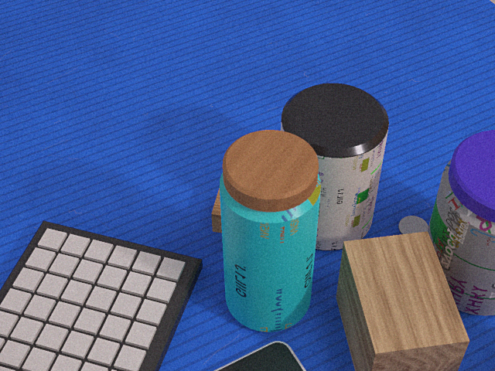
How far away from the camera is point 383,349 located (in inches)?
17.82

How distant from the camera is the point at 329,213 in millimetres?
547

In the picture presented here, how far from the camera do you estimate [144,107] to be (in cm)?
69.6

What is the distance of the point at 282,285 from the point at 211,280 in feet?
0.30

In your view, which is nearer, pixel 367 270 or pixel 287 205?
pixel 287 205

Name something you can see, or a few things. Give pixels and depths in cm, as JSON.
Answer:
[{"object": "jar", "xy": [269, 228], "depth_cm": 44.6}, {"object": "coin", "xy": [412, 225], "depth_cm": 59.8}]

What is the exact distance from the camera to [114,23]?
30.72 inches

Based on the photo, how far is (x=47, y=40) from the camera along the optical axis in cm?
76.3

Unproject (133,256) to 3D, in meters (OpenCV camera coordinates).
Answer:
(-0.084, 0.052, 0.562)

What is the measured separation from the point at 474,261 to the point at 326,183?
0.361ft

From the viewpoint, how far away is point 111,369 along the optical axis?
50.0 cm

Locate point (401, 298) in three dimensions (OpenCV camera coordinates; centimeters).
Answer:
(9.6, 7.0, 47.6)

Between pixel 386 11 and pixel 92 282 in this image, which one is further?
pixel 386 11

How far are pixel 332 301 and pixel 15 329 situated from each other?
0.729ft

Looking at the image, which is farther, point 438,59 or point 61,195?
point 438,59

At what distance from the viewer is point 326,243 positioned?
572 mm

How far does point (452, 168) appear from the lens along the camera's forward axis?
1.596ft

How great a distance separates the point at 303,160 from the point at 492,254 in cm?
14.2
